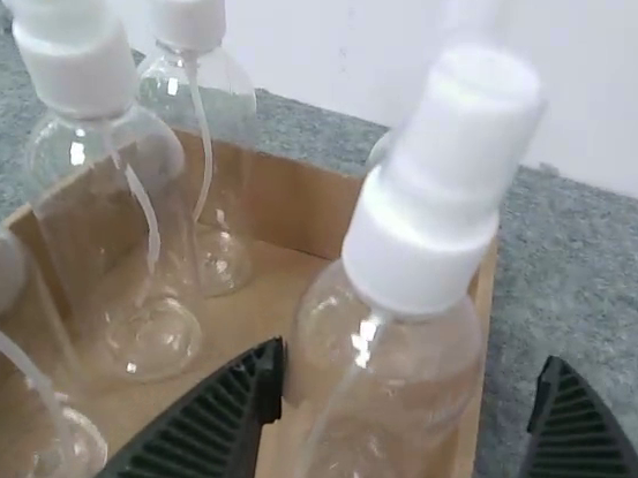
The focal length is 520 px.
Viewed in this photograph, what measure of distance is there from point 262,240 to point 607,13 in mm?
248

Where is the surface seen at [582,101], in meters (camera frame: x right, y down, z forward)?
(0.178, -0.093, 0.350)

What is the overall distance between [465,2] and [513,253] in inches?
6.52

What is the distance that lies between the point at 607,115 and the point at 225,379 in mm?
343

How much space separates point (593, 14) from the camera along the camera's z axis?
1.031 feet

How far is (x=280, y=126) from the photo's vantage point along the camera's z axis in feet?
1.344

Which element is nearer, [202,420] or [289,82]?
[202,420]

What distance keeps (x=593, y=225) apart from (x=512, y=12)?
0.484ft

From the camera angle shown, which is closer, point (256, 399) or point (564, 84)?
point (256, 399)

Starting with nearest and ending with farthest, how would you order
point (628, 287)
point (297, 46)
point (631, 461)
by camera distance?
point (631, 461) < point (628, 287) < point (297, 46)

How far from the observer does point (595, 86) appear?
34.1cm

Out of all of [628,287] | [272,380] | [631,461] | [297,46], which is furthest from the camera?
[297,46]

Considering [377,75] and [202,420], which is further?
[377,75]

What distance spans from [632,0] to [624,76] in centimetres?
4.8

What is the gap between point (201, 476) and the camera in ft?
0.282

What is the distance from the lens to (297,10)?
390 millimetres

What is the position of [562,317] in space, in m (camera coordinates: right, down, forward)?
(0.134, 0.043, 0.282)

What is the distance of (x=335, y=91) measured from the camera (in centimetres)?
42.1

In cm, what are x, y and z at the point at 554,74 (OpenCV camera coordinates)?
(15.7, -11.0, 34.5)

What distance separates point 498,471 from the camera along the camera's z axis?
22.0 cm

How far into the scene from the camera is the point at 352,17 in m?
0.378

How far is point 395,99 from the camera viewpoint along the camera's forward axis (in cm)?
40.3

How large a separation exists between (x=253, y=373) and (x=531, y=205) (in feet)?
0.942
